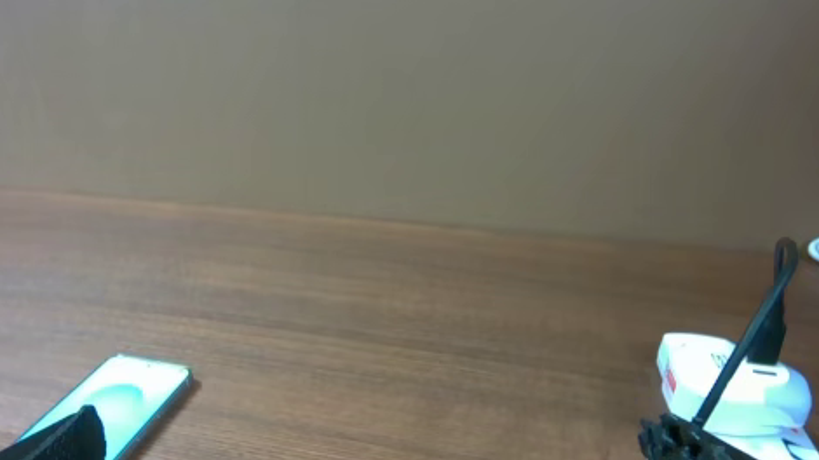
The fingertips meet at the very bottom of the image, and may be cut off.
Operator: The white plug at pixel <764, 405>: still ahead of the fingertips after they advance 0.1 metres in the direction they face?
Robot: yes
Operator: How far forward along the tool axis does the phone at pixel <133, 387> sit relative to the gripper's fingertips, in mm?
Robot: 225
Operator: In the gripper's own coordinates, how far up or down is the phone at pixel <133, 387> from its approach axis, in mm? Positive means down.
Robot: 176
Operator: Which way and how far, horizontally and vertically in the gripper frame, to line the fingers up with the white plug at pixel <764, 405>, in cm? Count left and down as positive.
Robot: (-20.8, 13.8)
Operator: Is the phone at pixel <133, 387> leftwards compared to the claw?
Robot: yes
